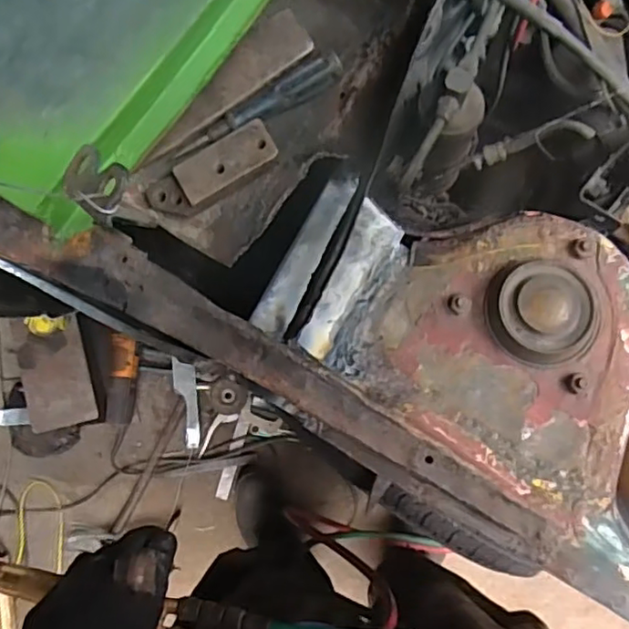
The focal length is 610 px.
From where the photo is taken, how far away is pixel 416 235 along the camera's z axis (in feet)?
1.586

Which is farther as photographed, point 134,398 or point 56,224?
point 134,398

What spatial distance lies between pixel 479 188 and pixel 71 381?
83.0cm

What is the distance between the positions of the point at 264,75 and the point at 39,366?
863mm

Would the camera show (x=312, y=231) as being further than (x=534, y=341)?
Yes

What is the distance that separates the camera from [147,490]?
1.376 metres

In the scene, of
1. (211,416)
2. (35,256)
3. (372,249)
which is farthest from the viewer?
(211,416)

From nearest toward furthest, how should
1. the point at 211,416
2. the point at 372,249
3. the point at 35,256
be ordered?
the point at 35,256 < the point at 372,249 < the point at 211,416

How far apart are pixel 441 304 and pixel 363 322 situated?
60 mm

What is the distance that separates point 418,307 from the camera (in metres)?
0.457

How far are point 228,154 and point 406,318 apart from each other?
0.657ft

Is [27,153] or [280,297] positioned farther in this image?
[280,297]

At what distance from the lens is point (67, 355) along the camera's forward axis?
116.5cm

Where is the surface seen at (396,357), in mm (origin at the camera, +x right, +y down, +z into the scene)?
(61, 32, 453)

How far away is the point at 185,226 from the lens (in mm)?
533

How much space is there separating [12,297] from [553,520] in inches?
24.96

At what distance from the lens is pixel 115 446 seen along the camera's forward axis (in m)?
1.394

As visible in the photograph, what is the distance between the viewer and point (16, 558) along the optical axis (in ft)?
4.504

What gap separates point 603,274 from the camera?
442 mm

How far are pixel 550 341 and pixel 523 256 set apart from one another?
0.227 feet

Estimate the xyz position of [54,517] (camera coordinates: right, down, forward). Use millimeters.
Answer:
(-589, 459, 1390)

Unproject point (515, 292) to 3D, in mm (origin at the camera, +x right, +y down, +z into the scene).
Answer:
(139, -15, 426)

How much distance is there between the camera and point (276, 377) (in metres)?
0.416
